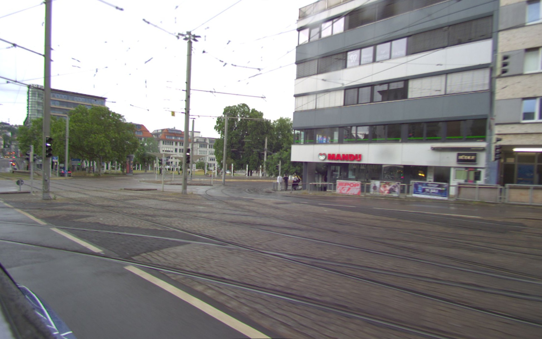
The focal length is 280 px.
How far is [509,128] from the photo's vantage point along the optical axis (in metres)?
16.5

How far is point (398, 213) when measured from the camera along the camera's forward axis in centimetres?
1012

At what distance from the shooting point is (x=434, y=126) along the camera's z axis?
23.6m

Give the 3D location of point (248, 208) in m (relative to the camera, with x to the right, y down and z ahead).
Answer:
(-0.73, 1.58, 11.42)

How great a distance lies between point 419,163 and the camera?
777 inches

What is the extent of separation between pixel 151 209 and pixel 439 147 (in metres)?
18.0

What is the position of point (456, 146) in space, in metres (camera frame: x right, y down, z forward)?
(12.20, -1.39, 18.13)

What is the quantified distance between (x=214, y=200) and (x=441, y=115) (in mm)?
15846

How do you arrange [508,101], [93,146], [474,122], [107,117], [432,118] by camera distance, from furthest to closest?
[107,117]
[93,146]
[474,122]
[432,118]
[508,101]

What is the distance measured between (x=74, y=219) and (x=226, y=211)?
469 centimetres

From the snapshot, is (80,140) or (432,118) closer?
(432,118)

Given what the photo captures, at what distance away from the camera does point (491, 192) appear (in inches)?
585

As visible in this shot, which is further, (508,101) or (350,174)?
(350,174)

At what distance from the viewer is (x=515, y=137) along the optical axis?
16370mm

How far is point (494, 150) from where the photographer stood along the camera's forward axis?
1698 centimetres

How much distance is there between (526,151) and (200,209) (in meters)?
23.4

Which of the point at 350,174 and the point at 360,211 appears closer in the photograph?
the point at 360,211

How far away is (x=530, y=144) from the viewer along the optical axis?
17079 mm

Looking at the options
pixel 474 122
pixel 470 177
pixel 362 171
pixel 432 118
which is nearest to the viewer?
pixel 470 177

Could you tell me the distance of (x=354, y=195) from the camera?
19.8 meters

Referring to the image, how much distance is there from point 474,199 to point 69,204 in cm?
2061

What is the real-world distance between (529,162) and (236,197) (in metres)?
21.0

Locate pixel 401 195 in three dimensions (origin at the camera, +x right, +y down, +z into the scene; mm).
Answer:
(8669, 1700, 18153)
